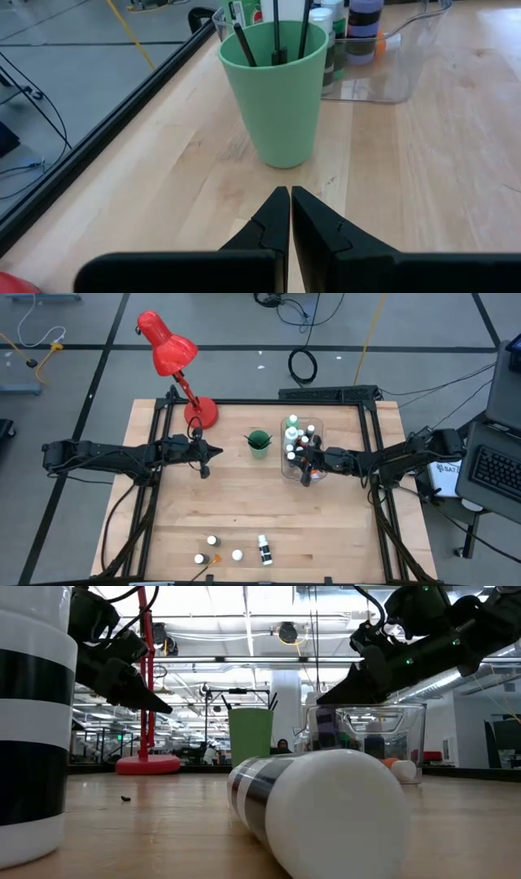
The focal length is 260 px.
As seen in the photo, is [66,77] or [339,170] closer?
[339,170]

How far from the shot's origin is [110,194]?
28.9 centimetres

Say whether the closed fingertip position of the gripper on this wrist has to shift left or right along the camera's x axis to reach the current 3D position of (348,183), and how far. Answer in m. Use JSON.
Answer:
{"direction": "right", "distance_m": 0.073}

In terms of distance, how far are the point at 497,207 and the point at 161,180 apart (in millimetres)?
315

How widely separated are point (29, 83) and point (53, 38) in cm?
135.9

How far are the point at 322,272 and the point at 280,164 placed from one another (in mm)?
207

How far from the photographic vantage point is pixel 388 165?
26.1 cm

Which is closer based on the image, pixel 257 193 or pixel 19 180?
pixel 257 193

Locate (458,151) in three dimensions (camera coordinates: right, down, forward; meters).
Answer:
(0.195, 0.001, 0.260)

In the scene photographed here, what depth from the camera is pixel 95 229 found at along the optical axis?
10.24 inches

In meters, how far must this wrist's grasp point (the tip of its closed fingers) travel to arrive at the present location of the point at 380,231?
0.147

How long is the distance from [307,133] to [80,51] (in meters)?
3.572

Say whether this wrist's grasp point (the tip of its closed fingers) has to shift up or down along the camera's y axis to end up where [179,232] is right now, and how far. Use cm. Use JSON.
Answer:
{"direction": "down", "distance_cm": 5.7}

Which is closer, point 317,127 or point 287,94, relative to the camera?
point 287,94

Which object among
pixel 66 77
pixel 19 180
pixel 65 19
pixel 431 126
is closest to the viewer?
pixel 431 126

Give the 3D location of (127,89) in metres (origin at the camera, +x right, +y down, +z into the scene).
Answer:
(-1.134, -0.510, 2.202)

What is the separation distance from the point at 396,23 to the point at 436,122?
0.274 metres

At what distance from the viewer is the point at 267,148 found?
0.839 feet

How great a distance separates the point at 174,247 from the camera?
234 mm

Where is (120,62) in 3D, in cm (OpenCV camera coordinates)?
(-141.2, -86.1, 259.8)

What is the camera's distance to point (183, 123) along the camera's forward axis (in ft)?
1.179

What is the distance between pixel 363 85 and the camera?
331 millimetres

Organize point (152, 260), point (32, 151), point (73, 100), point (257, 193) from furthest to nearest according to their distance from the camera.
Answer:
point (73, 100) → point (32, 151) → point (257, 193) → point (152, 260)

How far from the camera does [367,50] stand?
0.299 meters

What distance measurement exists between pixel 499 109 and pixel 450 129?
66 millimetres

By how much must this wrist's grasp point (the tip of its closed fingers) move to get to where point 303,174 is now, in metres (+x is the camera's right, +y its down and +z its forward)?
(0.031, 0.006, 0.160)

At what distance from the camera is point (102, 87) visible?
2.285 meters
